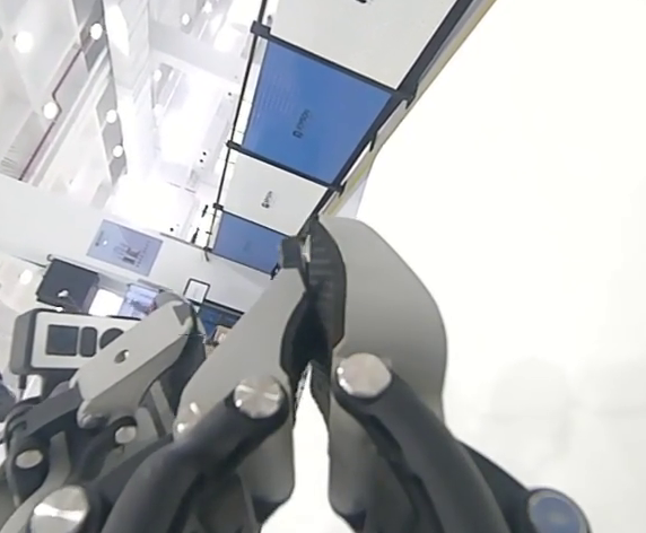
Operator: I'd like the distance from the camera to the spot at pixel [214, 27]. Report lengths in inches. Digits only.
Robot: 289.9
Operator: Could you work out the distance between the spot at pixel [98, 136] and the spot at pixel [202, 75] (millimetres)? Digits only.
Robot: 1797
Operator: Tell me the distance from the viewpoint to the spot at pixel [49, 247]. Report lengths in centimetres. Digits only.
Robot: 558.0
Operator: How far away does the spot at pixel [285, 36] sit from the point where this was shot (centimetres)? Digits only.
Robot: 295.1
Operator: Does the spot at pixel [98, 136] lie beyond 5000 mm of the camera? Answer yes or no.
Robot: yes
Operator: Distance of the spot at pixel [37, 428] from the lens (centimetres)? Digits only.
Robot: 21.4
